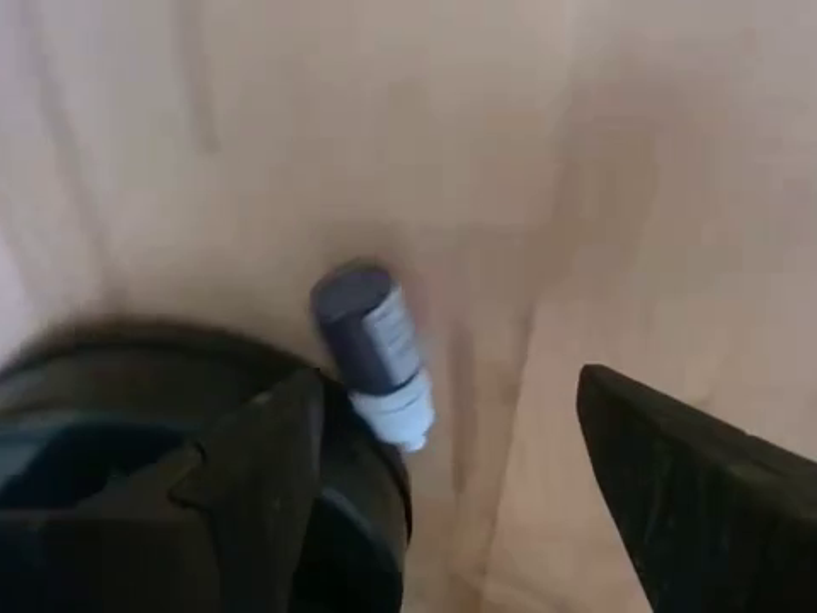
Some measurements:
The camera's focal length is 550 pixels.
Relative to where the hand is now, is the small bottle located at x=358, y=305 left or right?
Left.
